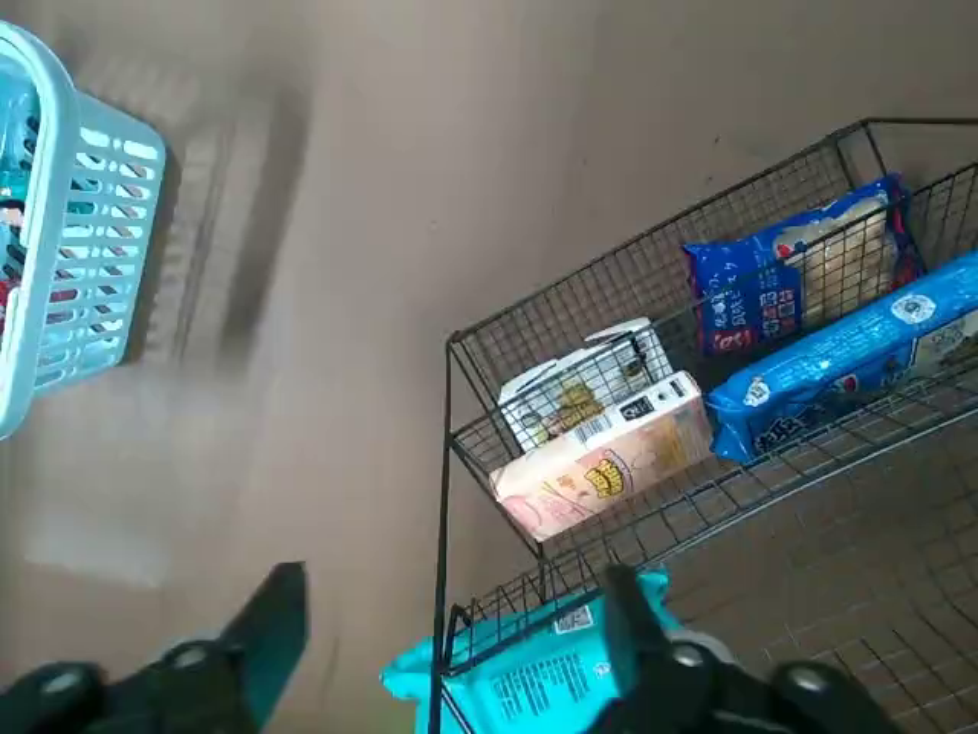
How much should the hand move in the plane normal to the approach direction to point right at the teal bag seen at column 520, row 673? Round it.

Right by 1 inch and down by 3 inches

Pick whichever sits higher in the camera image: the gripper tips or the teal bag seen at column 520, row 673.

The gripper tips

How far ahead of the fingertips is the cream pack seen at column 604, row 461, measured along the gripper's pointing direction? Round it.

Approximately 10 inches

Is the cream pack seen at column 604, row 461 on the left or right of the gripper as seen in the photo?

Right

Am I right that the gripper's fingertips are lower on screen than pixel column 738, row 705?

No

